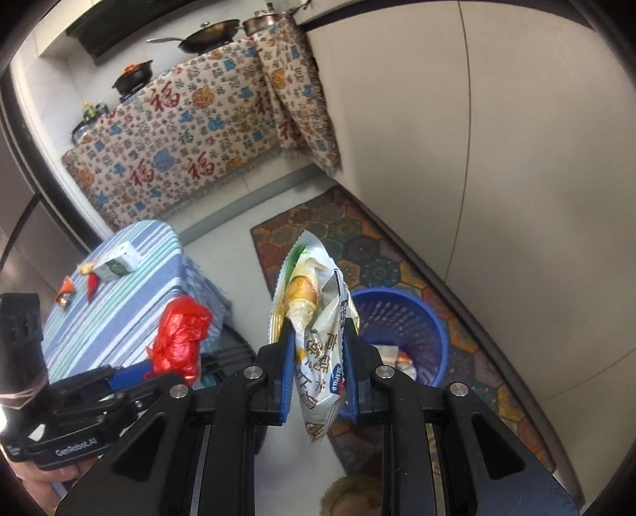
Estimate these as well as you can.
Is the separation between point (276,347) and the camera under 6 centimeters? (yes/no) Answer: no
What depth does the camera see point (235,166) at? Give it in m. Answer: The depth is 0.957 meters.
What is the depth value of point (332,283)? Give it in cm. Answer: I'd estimate 13.0 centimeters.
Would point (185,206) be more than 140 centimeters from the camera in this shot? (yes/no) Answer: no
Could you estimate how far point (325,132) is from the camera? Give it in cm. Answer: Roughly 71.6 centimeters.
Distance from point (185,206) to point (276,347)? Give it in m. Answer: It comes to 1.103 meters.
